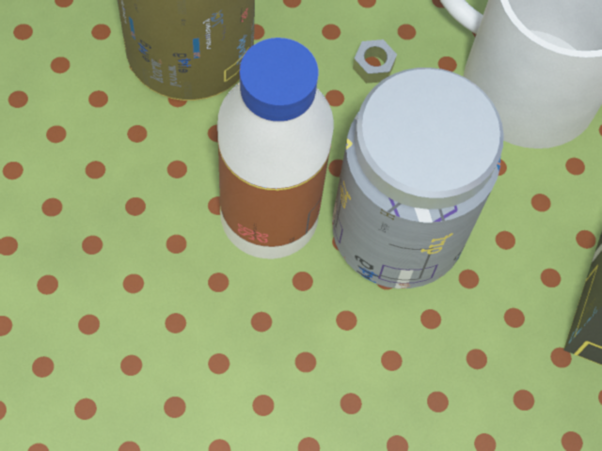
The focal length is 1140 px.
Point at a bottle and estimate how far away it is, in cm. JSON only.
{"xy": [274, 150], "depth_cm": 45.6}
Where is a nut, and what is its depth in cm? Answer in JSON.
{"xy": [376, 52], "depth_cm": 59.4}
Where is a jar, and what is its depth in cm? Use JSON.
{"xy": [416, 176], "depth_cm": 45.5}
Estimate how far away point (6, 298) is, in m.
0.535
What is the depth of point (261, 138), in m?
0.453
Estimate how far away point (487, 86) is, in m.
0.558
